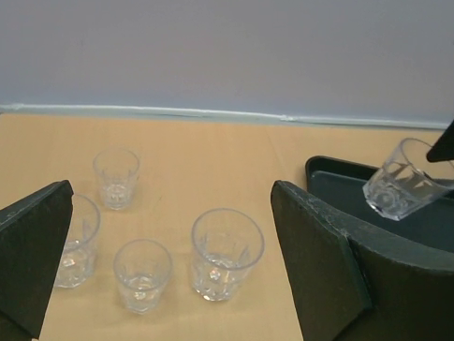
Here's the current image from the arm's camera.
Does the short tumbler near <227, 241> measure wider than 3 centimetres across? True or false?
True.
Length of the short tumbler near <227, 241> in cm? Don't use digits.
Eleven centimetres.
